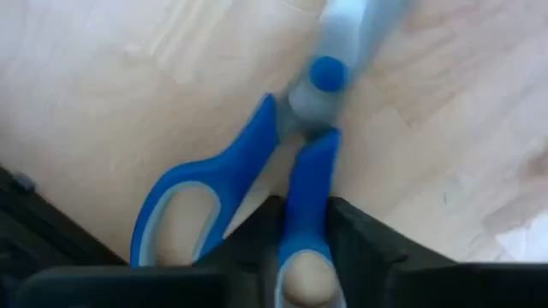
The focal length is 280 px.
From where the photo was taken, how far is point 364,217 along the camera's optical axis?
8.3cm

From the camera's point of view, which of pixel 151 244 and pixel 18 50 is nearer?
pixel 18 50

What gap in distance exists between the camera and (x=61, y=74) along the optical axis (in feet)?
0.275

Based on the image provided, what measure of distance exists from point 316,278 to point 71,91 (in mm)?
104

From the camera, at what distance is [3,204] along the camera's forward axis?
96 millimetres

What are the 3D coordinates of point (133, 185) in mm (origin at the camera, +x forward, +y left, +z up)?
(97, 50, -10)

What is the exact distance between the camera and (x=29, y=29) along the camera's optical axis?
0.260 feet

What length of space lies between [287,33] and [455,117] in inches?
2.20

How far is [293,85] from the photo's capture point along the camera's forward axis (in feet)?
0.272

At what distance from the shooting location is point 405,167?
0.089 meters

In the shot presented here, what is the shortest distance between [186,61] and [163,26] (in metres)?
0.011

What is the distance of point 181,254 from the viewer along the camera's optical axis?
0.107 metres

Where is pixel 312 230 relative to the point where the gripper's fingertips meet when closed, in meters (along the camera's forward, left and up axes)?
(-0.017, -0.002, -0.006)

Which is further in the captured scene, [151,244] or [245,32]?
[151,244]

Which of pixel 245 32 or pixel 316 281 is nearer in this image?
pixel 245 32

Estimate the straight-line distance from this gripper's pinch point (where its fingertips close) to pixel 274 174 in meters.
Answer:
0.023

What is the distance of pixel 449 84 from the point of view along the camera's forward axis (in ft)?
0.259

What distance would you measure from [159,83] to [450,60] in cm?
8.5

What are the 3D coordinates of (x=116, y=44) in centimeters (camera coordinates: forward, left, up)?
(8.0, 4.6, 3.3)

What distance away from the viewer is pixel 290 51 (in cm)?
7.9

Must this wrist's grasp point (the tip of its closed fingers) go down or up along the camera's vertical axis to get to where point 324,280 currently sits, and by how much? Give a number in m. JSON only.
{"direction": "down", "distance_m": 0.027}

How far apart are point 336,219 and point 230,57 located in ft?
0.195

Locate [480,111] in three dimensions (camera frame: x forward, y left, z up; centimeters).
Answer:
(8.1, -6.1, 1.3)

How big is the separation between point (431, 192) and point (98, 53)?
11.3cm

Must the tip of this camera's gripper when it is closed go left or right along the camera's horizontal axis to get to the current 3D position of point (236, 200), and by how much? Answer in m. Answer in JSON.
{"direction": "left", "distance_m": 0.024}
